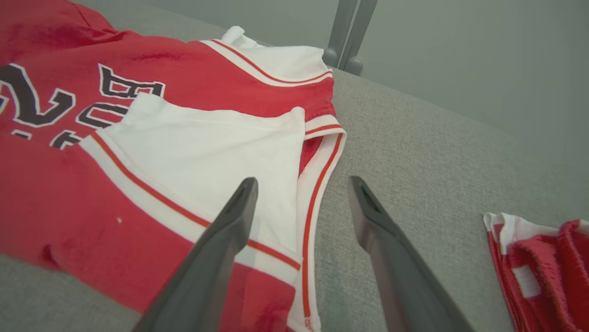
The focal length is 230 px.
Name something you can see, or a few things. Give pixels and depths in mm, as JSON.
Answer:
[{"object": "folded white sleeve", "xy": [207, 152], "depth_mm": 163}]

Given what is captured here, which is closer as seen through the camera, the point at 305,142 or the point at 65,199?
the point at 65,199

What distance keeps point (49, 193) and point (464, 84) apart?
2.269 ft

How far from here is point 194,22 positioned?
0.311 metres

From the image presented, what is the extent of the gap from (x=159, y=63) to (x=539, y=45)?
2.104 feet

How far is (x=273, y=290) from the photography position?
115 mm

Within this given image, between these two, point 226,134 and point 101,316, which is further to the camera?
point 226,134

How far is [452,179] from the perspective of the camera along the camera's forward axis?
210 millimetres

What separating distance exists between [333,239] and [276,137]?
87 mm

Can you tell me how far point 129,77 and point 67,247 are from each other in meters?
0.150

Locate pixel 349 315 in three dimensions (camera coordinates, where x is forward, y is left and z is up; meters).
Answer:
(0.136, -0.034, -0.091)

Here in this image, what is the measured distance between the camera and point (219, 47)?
0.747ft

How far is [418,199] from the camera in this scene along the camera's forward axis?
0.190m

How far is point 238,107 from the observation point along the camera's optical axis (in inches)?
7.89

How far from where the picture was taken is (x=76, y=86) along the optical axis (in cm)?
18.8

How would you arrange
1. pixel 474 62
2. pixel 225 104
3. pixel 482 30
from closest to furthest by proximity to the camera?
pixel 225 104 < pixel 482 30 < pixel 474 62

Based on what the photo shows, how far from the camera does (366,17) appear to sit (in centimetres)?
48.5

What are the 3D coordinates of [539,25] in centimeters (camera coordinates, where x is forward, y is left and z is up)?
(38.2, -44.8, 25.7)
